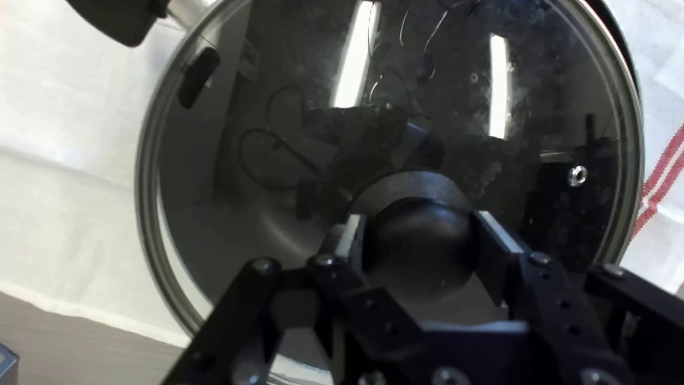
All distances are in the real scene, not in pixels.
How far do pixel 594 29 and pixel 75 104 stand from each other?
315 mm

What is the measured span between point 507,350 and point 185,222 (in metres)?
0.160

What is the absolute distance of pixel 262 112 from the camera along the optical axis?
187 mm

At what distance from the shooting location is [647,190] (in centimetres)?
32.3

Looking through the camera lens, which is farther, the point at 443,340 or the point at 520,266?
the point at 520,266

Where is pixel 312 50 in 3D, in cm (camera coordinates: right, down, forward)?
(-1.4, -6.6, 18.0)

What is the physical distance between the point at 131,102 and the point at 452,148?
22.0 cm

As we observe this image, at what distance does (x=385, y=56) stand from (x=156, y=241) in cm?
14.3

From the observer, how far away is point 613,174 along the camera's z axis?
0.197 meters

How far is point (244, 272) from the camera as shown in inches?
4.50

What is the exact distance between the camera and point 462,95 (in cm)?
18.8

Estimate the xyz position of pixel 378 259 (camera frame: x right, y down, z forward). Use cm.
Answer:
(1.4, 2.6, 15.3)

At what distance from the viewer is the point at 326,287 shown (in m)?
0.110

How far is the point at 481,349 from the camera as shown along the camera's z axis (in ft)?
0.303

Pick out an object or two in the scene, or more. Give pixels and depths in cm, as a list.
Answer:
- lid (298, 138): 19.0 cm

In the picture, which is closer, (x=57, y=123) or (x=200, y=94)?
(x=200, y=94)

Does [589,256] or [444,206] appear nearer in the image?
[444,206]

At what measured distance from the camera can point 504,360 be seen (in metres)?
0.090
